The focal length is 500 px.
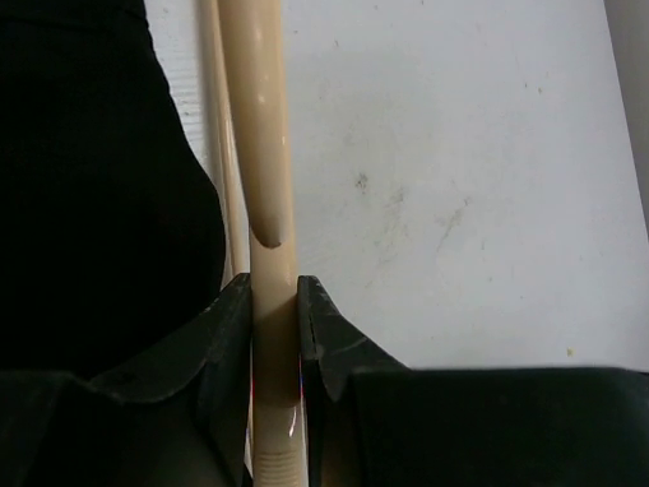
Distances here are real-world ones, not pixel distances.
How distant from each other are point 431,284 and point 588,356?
0.704ft

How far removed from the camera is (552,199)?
1.367 ft

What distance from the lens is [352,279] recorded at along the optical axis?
280 millimetres

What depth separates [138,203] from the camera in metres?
0.16

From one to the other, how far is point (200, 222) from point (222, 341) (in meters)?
0.10

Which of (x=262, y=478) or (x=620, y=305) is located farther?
(x=620, y=305)

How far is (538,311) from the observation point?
15.58 inches

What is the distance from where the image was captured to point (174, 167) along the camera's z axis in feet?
0.57

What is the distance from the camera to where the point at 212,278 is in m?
0.19

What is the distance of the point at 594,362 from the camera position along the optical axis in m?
0.45

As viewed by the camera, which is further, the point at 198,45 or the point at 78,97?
the point at 198,45

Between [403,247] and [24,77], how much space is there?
223mm

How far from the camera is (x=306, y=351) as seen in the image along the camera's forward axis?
0.289ft

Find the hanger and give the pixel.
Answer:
(256, 72)

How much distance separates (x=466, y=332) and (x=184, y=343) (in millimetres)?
281

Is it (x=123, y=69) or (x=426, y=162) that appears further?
(x=426, y=162)

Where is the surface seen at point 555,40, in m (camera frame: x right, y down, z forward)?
(0.199, -0.176, 0.432)

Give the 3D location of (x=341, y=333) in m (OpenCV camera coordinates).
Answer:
(0.003, 0.017, 0.097)
